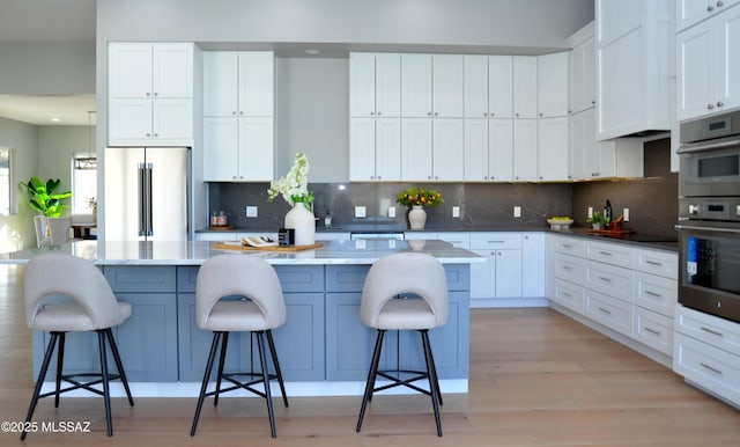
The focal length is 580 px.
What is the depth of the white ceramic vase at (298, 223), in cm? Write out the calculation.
Edges: (299, 202), (299, 245)
True size ≈ 27.5 cm
Size in the image = 245 - 202 = 43 px
Depth = focal length × true size / size in the image = 580 × 27.5 / 43 = 370.9 cm
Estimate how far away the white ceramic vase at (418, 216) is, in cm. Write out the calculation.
Edges: (417, 205), (417, 230)
True size ≈ 26.5 cm
Size in the image = 230 - 205 = 25 px
Depth = focal length × true size / size in the image = 580 × 26.5 / 25 = 614.8 cm
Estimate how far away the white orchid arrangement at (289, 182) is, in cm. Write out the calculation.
Edges: (295, 154), (295, 205)
True size ≈ 31.5 cm
Size in the image = 205 - 154 = 51 px
Depth = focal length × true size / size in the image = 580 × 31.5 / 51 = 358.2 cm
